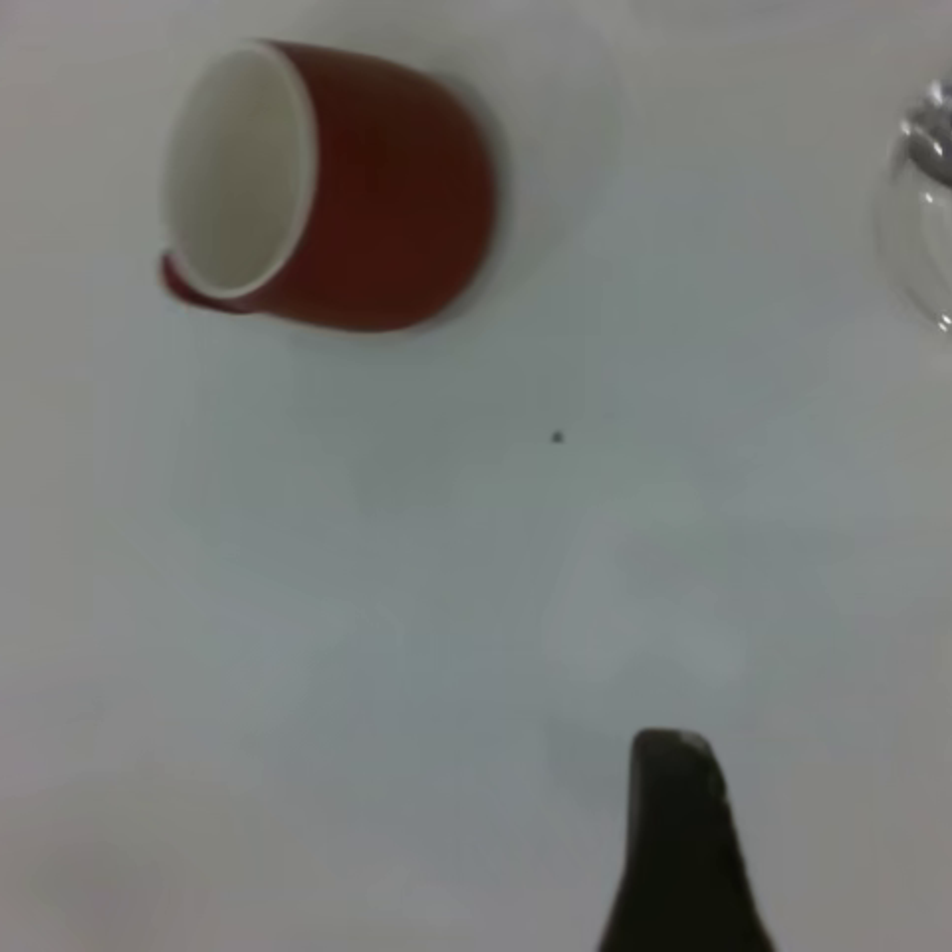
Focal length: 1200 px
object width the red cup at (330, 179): 11.1 cm
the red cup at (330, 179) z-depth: 36.1 cm
